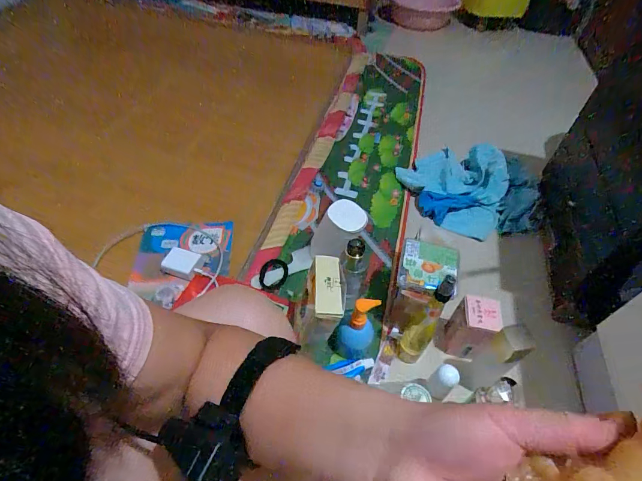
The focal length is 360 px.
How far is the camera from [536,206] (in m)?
0.860

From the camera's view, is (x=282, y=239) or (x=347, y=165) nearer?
(x=282, y=239)

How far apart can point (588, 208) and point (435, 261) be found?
0.440m

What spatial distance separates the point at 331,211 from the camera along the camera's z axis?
693mm

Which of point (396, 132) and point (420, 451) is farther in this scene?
point (396, 132)

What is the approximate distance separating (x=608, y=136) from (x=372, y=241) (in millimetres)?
539

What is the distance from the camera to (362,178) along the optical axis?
37.82 inches

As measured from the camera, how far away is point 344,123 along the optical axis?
3.793ft

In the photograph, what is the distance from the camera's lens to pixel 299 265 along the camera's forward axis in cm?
74.1

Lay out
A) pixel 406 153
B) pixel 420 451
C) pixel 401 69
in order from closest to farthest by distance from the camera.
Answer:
pixel 420 451
pixel 406 153
pixel 401 69

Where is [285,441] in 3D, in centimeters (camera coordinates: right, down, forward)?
(-2.4, 13.6, 24.1)

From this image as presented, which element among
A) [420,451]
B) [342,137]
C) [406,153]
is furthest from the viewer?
[342,137]

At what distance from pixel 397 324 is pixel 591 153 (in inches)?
23.23

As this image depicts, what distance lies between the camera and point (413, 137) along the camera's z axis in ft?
3.445

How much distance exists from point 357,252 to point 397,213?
34.7 cm

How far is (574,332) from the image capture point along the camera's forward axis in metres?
0.638

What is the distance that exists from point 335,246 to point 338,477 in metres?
0.504

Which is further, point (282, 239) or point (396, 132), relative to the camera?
point (396, 132)

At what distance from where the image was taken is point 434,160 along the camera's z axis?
39.22 inches

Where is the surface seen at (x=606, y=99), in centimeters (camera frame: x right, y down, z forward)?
(58.0, -28.5, 72.0)

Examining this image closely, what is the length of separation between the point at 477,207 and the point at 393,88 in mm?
558

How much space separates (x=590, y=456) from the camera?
17.0 centimetres

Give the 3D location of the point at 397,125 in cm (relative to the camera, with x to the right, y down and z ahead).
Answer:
(23.9, -35.8, 110.8)
